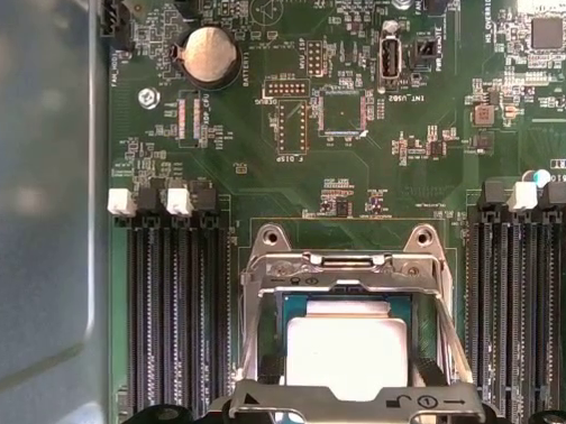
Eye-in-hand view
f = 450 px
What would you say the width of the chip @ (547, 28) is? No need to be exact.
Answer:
1cm
